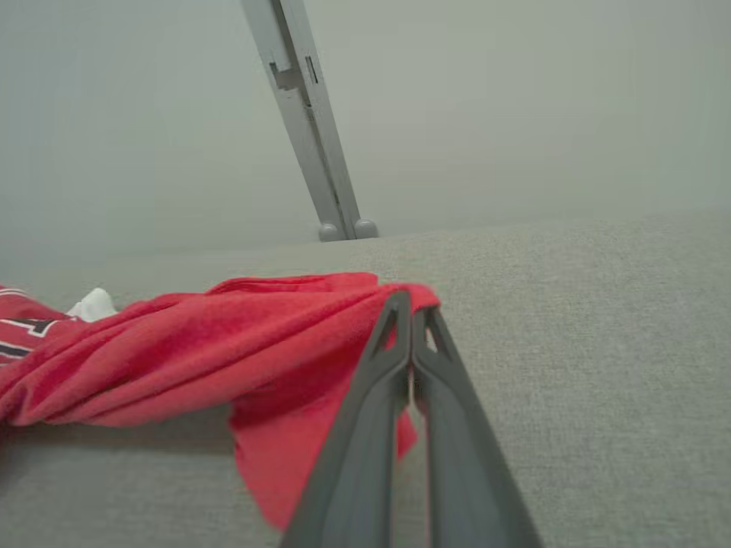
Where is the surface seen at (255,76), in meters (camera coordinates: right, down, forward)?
(-0.160, -0.290, 0.560)

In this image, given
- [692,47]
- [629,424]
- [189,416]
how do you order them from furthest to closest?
[692,47] → [189,416] → [629,424]

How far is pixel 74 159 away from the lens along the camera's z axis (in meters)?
0.701

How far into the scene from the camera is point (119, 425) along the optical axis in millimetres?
193

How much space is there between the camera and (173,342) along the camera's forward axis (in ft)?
0.587

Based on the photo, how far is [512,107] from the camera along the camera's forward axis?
1.703 feet

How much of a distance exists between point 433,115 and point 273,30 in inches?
9.83

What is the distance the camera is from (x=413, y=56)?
50.6cm

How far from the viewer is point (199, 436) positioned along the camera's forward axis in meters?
0.214

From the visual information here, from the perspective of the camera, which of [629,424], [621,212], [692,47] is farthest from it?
[621,212]

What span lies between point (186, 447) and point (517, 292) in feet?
0.725

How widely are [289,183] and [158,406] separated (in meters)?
0.522

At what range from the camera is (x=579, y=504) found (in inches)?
5.71

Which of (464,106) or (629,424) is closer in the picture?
(629,424)

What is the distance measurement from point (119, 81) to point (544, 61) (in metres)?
0.631

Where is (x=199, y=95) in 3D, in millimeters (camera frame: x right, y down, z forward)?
(-254, -274, 590)

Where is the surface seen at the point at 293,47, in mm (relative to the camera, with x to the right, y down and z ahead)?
(-100, -319, 530)

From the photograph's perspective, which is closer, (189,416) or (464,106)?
(189,416)

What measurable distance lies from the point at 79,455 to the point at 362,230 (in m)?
0.521

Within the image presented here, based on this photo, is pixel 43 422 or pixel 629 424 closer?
pixel 629 424

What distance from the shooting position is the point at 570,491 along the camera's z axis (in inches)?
5.89

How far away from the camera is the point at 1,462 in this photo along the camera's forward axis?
0.776ft
